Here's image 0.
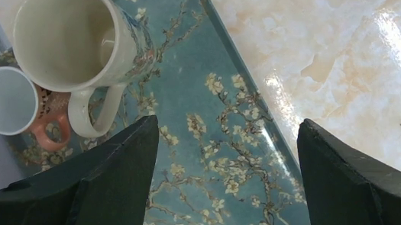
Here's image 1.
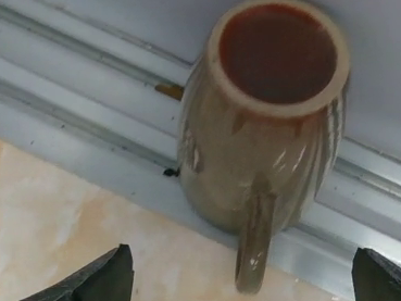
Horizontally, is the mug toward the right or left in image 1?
right
